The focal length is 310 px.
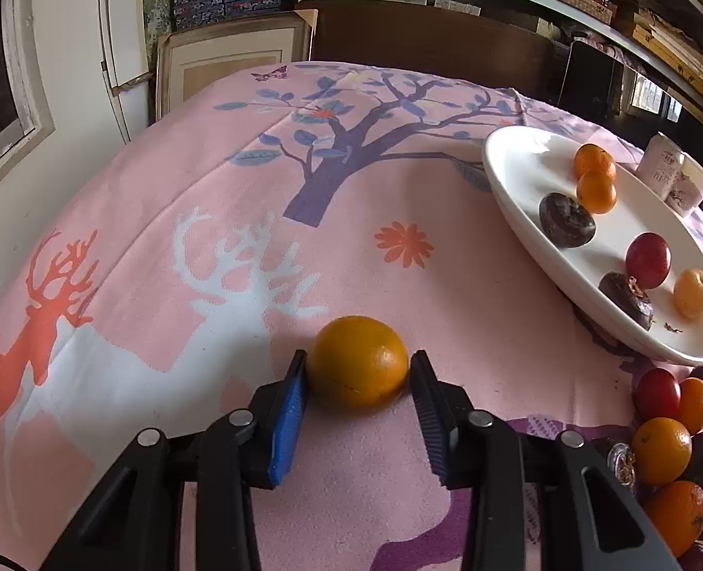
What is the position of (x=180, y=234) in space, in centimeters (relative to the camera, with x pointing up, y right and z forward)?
(3.0, -10.1, 16.4)

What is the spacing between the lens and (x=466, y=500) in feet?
0.303

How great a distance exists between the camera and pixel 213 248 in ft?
0.528

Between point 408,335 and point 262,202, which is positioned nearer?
point 408,335

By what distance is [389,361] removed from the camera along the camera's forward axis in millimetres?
100

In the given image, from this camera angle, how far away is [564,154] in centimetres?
24.0

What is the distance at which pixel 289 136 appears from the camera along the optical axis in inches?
9.81

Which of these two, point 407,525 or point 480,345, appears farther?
point 480,345

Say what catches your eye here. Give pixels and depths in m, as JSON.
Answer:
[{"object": "lone orange", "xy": [358, 361], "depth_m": 0.097}]

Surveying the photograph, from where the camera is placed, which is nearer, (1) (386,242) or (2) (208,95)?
(1) (386,242)

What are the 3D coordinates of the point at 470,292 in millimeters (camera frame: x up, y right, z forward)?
(-3, 61, 152)

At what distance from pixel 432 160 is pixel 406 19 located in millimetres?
917

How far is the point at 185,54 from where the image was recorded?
812 mm

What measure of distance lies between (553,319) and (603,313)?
35 millimetres

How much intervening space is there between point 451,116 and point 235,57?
37.57 inches

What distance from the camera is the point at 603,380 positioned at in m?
0.121

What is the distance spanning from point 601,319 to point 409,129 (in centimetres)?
23.4

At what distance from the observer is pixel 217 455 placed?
0.062 meters
